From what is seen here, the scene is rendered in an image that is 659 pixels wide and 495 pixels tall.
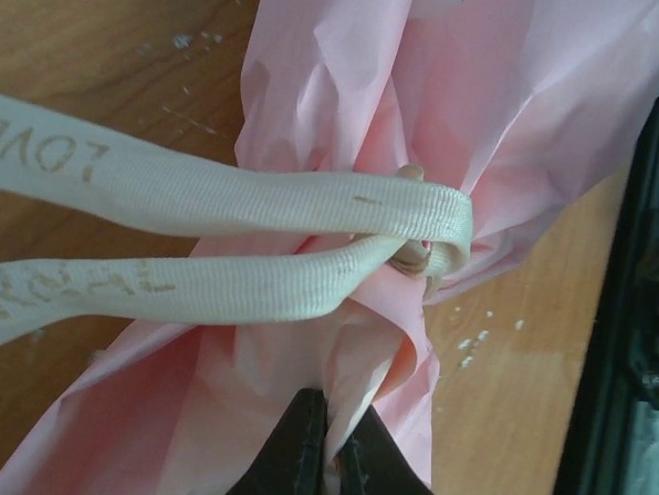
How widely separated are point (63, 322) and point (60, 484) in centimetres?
4.6

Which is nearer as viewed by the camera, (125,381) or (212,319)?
(212,319)

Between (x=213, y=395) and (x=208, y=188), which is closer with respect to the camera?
(x=208, y=188)

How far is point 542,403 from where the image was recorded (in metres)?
0.277

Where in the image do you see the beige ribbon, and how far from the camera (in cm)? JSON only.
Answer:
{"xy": [251, 210], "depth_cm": 8.3}

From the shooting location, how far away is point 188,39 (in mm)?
174

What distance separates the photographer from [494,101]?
4.57 inches

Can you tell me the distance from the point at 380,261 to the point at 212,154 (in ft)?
0.351

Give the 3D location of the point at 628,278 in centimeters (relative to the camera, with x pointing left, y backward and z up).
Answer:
(-26.1, -37.7, -2.7)

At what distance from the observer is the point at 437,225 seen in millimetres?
90

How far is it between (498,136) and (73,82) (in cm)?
13.7

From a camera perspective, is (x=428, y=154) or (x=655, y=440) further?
(x=655, y=440)

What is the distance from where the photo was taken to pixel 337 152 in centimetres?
10.5

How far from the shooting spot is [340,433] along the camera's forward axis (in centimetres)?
7.0

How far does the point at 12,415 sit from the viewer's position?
0.118 m

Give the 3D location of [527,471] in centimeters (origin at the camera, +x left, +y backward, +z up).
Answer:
(-11.9, -25.5, -13.3)

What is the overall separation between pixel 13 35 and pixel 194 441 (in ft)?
0.457

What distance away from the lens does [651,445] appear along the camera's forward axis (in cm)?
35.2
